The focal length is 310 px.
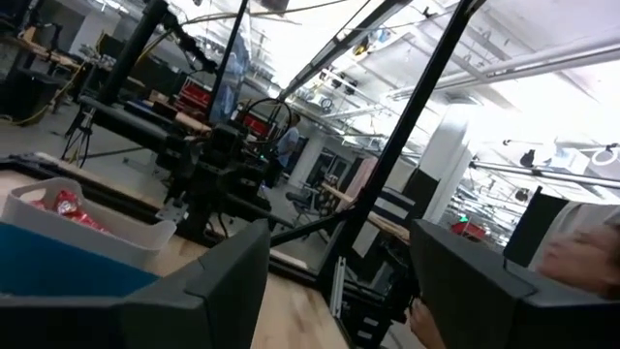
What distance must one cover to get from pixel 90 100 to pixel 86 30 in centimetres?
375.5

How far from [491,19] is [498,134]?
1.706m

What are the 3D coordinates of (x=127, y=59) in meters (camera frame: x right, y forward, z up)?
(-0.607, 1.018, 0.386)

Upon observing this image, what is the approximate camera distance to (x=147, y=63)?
143.11 inches

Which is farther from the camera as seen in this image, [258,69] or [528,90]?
[258,69]

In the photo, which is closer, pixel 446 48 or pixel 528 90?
pixel 446 48

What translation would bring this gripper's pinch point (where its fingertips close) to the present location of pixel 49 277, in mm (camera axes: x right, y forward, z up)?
(-314, 249, -97)

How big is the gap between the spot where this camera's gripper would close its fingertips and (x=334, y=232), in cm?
75.1

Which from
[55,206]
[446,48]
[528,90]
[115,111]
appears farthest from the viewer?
[528,90]

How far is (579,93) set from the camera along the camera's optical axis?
3.104 m

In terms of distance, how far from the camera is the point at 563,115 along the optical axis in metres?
3.508

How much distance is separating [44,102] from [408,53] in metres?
4.297

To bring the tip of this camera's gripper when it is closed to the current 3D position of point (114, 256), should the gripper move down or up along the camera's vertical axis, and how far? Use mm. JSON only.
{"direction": "down", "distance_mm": 83}

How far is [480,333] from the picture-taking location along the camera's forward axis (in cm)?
6.9

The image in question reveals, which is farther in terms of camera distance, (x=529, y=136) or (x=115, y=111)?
(x=529, y=136)

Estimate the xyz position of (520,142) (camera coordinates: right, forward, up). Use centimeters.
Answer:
(276.4, 413.6, 47.2)

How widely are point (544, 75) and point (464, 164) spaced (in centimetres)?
137.5

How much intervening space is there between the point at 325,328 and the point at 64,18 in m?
4.790

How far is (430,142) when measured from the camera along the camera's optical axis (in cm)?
424.3

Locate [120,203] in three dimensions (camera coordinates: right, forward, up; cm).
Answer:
(-41.9, 67.9, -5.6)

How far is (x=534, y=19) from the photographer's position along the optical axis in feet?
8.865

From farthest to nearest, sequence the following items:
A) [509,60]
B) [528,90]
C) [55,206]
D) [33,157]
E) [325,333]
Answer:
[528,90] > [509,60] > [33,157] > [325,333] > [55,206]

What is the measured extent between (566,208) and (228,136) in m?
2.443

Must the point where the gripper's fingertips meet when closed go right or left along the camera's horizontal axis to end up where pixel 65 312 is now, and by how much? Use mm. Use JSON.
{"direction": "left", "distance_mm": 38}

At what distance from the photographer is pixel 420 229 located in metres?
0.098

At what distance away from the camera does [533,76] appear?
3.144 metres

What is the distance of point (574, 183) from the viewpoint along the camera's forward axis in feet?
12.227
